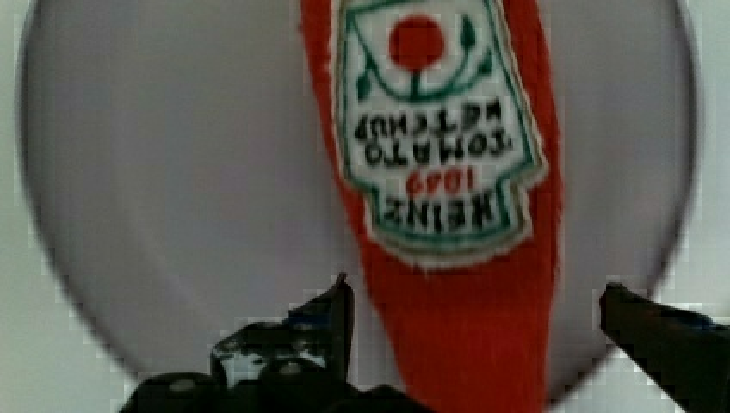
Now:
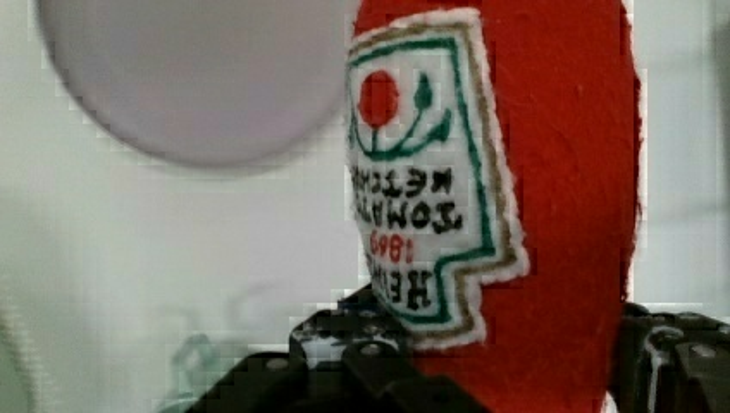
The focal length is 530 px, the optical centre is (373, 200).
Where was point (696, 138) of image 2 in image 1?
out of view
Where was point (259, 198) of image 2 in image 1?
out of view
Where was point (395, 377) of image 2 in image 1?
on the gripper
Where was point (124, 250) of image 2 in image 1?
out of view
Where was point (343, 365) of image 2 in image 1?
on the gripper
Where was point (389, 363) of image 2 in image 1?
on the gripper
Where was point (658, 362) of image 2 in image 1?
on the gripper
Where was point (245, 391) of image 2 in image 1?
on the gripper
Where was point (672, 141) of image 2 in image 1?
out of view
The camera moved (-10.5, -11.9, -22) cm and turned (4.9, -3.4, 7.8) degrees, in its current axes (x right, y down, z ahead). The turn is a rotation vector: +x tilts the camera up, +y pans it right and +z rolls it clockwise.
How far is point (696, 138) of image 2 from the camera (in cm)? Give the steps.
Match in image 1: out of view, so can't triangulate
Depth ≈ 40.8 cm
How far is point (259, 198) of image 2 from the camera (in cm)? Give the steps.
Match in image 1: out of view, so can't triangulate
Depth ≈ 40.4 cm
